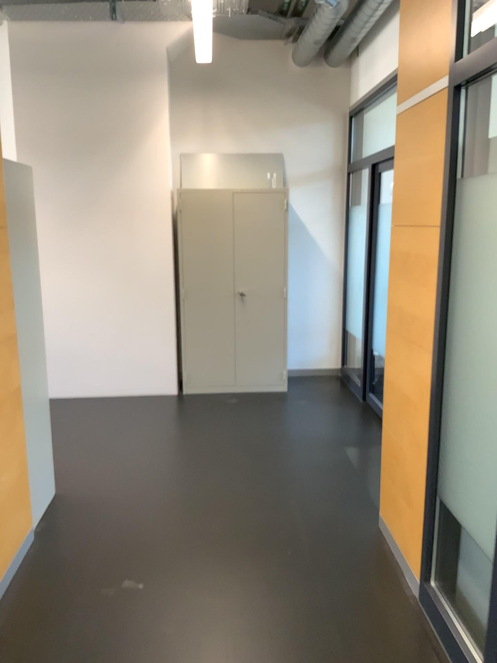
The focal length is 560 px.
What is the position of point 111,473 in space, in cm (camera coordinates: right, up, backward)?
(-87, -96, -358)

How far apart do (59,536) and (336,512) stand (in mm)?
1480

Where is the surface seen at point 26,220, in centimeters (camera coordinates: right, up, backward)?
(-108, 51, -271)

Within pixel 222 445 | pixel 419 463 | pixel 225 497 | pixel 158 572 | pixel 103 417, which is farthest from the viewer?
pixel 103 417

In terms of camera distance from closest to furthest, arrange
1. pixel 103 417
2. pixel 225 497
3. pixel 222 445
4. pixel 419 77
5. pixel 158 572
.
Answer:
pixel 419 77
pixel 158 572
pixel 225 497
pixel 222 445
pixel 103 417

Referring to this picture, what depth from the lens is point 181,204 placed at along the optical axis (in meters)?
4.99

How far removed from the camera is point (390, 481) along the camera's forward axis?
2.62 m

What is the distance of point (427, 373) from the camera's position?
2289 millimetres

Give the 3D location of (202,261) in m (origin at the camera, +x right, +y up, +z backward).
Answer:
(-0.41, 0.56, -5.00)

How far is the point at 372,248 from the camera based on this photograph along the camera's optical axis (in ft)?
15.6

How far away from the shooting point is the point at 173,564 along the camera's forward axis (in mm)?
2625

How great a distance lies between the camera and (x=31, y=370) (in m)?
2.79

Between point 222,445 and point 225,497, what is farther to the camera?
point 222,445

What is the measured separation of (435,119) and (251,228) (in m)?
2.90

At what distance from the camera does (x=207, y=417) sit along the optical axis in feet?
15.3

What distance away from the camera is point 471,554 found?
2.20 meters

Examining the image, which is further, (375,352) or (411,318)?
(375,352)

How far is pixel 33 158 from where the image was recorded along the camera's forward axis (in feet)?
16.2

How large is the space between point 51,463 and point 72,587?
134cm

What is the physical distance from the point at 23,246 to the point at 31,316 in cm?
34

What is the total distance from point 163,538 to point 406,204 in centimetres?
201

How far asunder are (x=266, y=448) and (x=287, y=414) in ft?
2.54

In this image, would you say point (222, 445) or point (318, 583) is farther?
point (222, 445)
